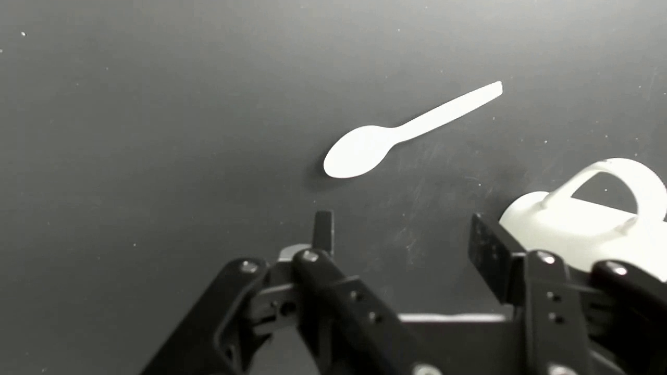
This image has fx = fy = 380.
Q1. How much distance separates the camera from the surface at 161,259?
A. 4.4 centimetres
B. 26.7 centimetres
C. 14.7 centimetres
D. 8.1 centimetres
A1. B

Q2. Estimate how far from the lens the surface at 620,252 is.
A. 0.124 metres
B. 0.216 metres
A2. B

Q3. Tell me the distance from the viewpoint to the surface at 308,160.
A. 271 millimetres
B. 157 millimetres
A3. A

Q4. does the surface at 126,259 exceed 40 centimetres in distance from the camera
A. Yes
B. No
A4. B

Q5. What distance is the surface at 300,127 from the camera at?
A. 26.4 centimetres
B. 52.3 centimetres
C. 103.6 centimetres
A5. A

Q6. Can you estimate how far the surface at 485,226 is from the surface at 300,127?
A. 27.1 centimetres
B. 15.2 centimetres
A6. B

